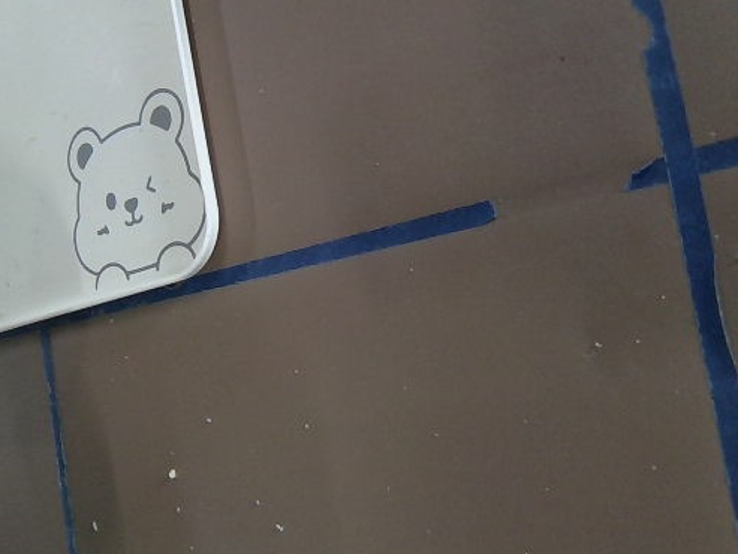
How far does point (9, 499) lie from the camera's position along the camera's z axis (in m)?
0.48

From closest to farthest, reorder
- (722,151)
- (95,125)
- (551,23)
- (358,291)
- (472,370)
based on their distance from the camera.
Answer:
1. (722,151)
2. (551,23)
3. (472,370)
4. (358,291)
5. (95,125)

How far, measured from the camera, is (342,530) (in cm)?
33.7

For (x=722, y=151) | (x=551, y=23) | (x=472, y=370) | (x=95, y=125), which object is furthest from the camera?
(x=95, y=125)

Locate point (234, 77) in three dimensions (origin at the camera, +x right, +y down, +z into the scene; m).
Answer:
(-0.071, -0.106, 0.364)

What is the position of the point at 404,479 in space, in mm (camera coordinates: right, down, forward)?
(16, 93, 318)

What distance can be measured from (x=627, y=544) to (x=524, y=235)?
4.92 inches

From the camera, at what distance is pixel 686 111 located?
0.829ft

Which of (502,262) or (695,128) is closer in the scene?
(695,128)

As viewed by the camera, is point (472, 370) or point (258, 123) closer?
point (472, 370)

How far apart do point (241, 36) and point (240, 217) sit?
9.5 cm

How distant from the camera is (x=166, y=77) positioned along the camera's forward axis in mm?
388

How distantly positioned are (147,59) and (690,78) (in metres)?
0.29

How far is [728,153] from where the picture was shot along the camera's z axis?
0.808 ft

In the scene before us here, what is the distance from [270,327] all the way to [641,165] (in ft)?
0.63

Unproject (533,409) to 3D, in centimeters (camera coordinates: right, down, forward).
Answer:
(6.7, 5.4, 28.6)

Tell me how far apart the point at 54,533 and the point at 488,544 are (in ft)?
1.02

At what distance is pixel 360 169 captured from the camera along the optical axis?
32.5 cm

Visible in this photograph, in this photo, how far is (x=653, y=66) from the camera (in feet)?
0.85

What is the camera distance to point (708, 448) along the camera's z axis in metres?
0.25

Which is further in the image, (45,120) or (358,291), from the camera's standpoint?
(45,120)

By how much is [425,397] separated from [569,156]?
0.12 meters

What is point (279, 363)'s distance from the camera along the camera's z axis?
355 mm
